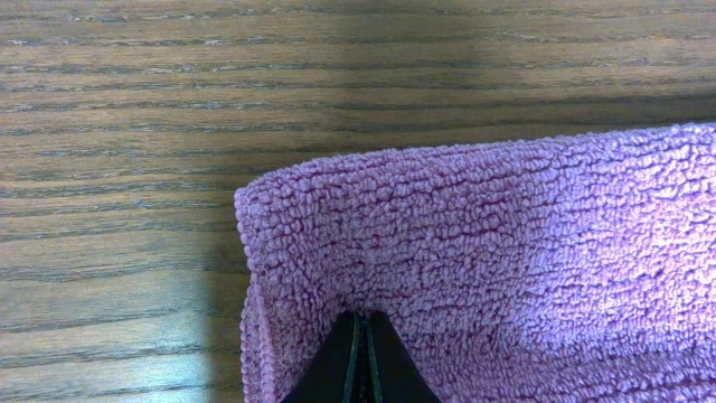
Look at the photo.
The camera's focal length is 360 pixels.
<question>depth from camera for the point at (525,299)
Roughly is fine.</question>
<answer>10 cm</answer>
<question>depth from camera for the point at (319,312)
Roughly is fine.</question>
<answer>9 cm</answer>
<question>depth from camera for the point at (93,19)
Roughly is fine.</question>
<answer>9 cm</answer>
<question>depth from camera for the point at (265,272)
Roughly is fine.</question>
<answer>8 cm</answer>
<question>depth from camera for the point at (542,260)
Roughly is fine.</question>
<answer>10 cm</answer>
